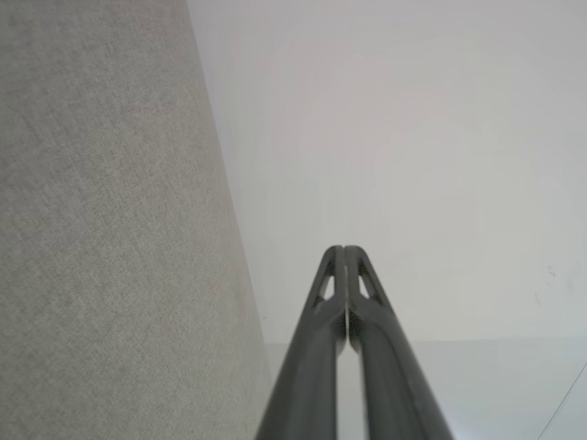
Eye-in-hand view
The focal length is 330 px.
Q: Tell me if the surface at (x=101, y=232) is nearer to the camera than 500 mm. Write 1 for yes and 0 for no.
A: 1
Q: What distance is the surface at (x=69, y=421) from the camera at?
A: Around 192 mm
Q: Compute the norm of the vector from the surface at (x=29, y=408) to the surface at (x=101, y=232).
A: Around 91 mm
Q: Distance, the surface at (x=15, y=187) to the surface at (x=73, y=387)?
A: Around 108 mm
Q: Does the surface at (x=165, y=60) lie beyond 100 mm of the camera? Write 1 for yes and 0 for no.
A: 1
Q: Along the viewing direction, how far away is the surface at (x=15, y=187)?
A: Around 162 mm
